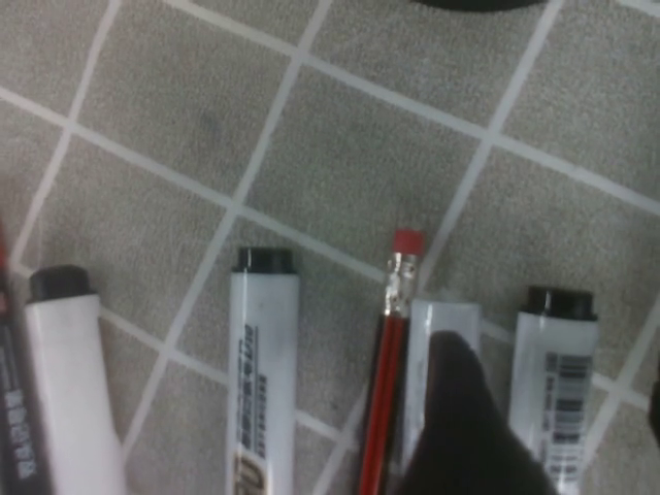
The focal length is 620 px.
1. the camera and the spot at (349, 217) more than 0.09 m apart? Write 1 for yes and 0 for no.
1
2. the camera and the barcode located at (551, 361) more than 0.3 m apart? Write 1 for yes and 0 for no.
0
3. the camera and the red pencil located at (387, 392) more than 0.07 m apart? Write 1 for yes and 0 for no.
1
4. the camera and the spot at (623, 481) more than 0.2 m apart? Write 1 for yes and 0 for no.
0
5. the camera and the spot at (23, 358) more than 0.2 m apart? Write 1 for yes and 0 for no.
0
